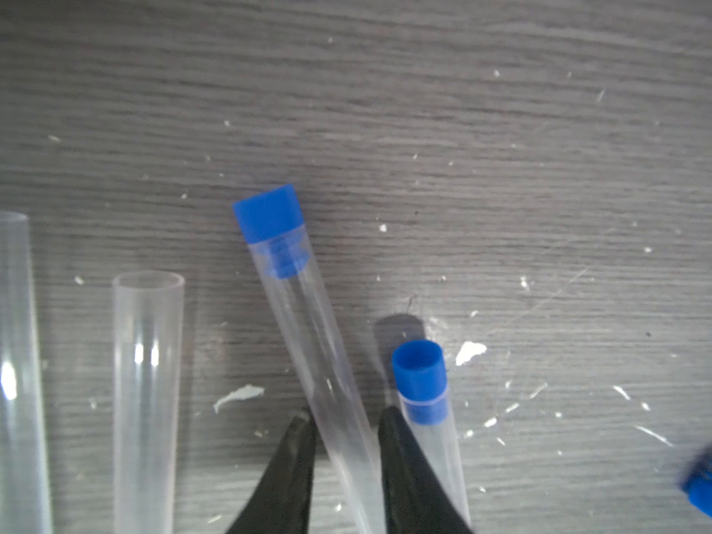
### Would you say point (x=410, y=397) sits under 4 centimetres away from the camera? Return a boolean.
false

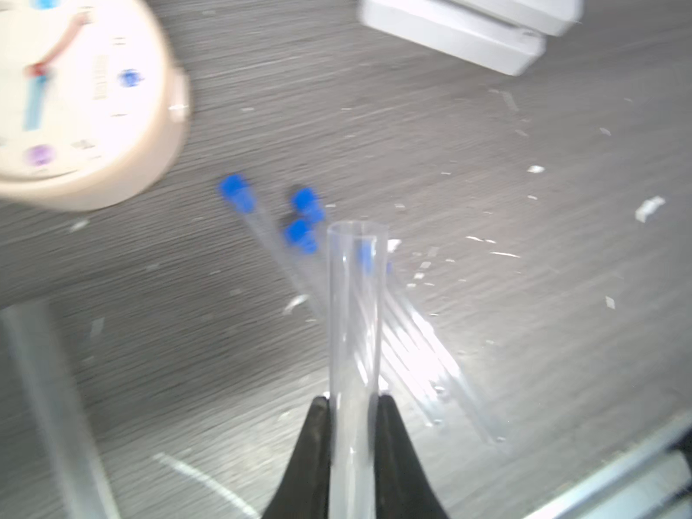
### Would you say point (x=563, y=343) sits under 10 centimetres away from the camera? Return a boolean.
false

